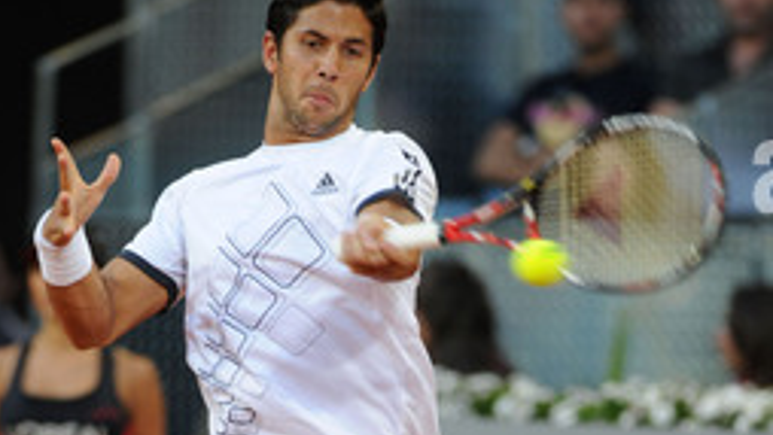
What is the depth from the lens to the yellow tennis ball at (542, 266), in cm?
891.4
